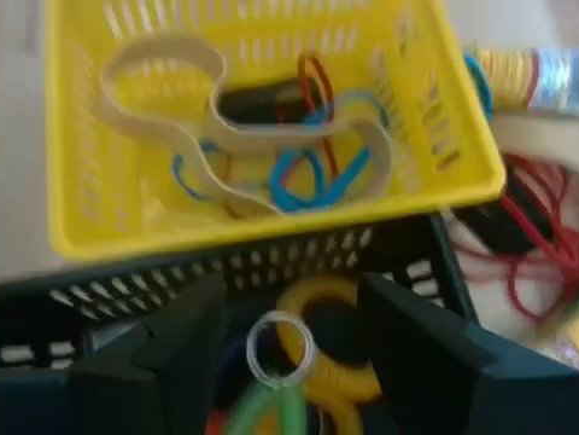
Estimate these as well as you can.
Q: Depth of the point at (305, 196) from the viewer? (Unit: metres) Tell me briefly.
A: Looking through the camera, the point at (305, 196) is about 0.187 metres away.
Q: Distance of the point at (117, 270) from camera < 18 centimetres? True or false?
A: true
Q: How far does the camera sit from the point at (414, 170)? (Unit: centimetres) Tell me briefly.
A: The range from the camera to the point at (414, 170) is 18.8 centimetres.
